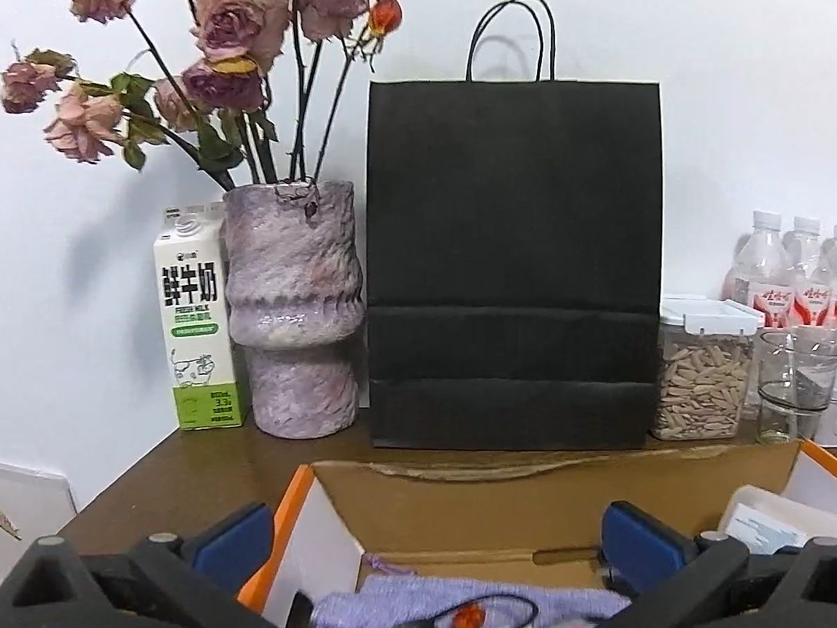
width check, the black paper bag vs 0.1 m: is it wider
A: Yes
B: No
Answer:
A: Yes
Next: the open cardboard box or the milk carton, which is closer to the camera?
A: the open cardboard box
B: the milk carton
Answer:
A: the open cardboard box
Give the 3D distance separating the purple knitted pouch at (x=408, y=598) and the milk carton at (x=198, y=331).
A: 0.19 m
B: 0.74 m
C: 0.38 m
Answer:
C: 0.38 m
